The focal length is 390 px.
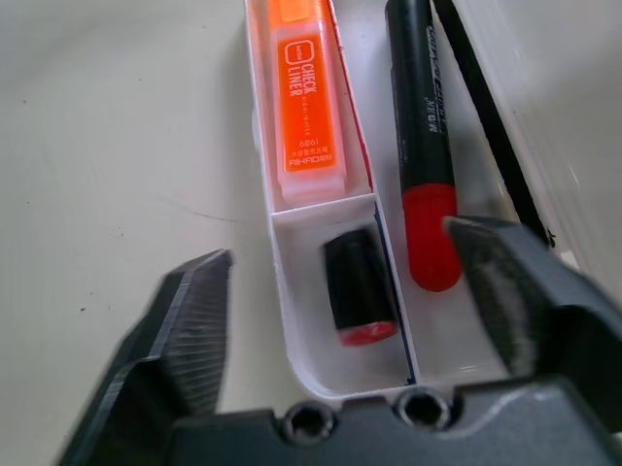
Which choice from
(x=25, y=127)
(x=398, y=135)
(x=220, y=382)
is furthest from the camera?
(x=25, y=127)

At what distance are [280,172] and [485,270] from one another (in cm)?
8.1

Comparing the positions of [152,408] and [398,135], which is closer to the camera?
[152,408]

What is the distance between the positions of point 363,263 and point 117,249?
0.312 ft

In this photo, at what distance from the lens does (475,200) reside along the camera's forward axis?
0.14 metres

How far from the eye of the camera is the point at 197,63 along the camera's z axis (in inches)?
6.97

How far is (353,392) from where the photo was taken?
0.12 metres

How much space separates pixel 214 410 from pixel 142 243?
0.09 m

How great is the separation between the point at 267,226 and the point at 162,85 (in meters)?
0.09

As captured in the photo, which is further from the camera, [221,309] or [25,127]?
[25,127]

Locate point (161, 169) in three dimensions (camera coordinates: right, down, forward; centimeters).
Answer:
(-6.0, -2.6, 15.9)

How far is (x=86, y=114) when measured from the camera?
0.17 meters

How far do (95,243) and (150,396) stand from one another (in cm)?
10.6

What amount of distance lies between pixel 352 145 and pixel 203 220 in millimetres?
64

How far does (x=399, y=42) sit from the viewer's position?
0.15 metres

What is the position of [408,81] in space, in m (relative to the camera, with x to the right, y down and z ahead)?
(0.038, -0.056, 0.142)

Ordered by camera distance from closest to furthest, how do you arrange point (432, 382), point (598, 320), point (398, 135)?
point (598, 320) → point (432, 382) → point (398, 135)

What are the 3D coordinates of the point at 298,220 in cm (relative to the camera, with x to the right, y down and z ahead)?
(-0.2, -0.4, 13.8)

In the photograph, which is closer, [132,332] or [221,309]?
[132,332]

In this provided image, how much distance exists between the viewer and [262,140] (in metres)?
0.14

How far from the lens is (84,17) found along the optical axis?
7.75 inches

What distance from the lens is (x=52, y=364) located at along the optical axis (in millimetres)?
136

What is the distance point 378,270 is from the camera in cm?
12.7
